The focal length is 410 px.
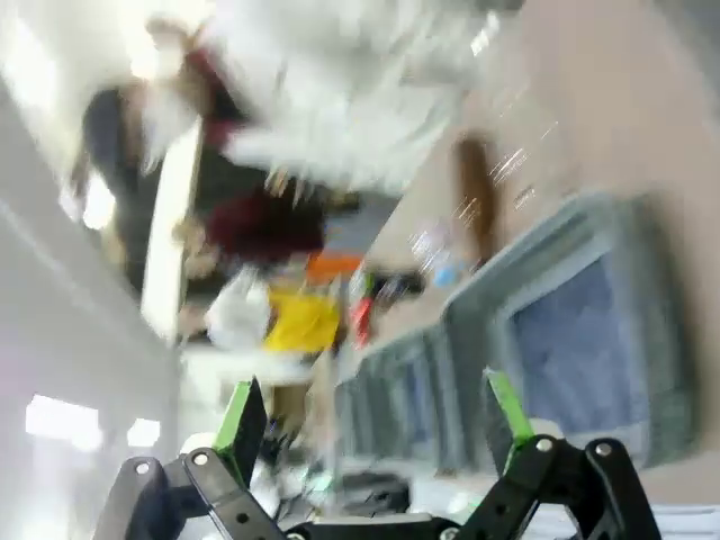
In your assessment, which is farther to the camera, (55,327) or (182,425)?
(182,425)

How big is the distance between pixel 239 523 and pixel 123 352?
14.338 feet

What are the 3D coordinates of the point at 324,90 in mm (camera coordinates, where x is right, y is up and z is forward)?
(-71, 366, 741)

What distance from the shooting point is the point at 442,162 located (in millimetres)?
700

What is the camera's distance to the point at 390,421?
80.8cm

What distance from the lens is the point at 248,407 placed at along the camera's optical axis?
12.2 cm

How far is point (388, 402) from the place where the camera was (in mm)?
822

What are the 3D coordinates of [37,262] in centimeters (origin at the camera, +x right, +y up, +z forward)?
(-246.5, 11.8, 243.7)

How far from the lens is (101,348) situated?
3.28 m

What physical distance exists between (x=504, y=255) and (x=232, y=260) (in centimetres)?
218.7

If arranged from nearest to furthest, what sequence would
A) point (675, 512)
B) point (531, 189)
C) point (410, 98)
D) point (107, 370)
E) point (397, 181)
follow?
1. point (675, 512)
2. point (531, 189)
3. point (410, 98)
4. point (397, 181)
5. point (107, 370)

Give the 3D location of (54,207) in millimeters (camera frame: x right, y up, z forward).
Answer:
(-2486, 573, 2637)

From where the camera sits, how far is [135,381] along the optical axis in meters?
3.85

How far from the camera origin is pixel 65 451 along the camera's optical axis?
2.51m

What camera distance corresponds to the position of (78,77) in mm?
2560

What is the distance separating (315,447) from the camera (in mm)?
2883

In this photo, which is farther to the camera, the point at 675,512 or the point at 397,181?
the point at 397,181

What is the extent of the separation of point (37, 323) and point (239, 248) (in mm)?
1826

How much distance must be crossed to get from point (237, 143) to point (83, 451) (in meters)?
3.37

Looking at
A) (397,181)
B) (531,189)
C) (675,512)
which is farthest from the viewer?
(397,181)

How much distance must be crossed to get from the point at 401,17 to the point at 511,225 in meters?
0.45

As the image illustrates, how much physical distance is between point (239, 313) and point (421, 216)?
2.16m

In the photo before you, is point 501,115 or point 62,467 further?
point 62,467
